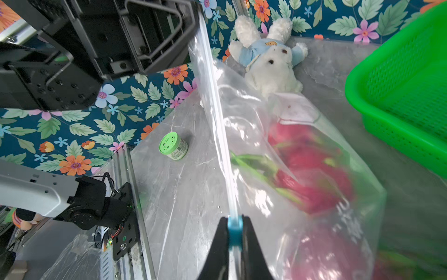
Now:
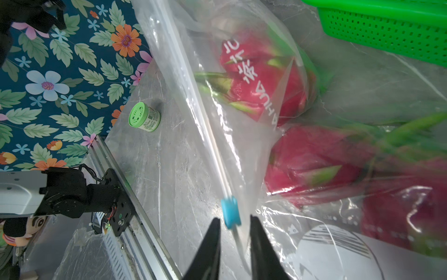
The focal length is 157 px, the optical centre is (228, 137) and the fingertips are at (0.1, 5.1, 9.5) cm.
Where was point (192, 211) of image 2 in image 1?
[196, 264]
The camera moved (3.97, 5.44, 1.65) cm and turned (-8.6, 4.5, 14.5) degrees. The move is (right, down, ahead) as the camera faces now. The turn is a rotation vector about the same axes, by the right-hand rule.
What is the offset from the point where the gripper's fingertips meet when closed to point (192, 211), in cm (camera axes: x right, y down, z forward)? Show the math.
In image 1: (196, 264)
Lens distortion: small, but non-square pixels can throw off triangulation
Depth ≈ 31.4 cm
Right of the camera ≈ -7.4 cm
Down from the camera ≈ 13.9 cm
Offset = (right, down, depth) - fingertips = (-7.4, 13.9, 31.4) - (0.1, 5.1, 9.5) = (-7.5, 8.8, 21.9) cm
If I closed now, would that point be between the fingertips? no
